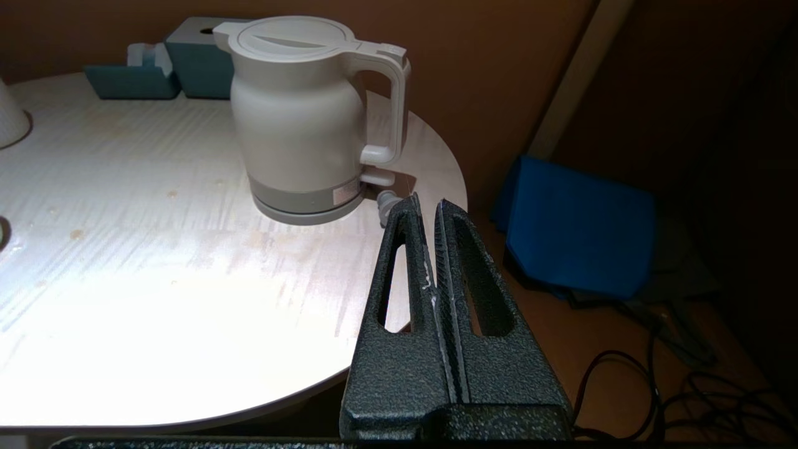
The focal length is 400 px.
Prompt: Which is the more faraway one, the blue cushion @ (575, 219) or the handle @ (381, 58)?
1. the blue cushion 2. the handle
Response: 1. the blue cushion

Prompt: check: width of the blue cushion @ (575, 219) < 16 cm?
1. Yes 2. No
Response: 2. No

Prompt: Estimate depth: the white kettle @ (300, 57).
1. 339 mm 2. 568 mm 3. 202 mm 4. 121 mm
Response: 1. 339 mm

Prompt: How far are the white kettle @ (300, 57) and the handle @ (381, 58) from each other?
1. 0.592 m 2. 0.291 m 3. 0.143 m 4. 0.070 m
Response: 4. 0.070 m

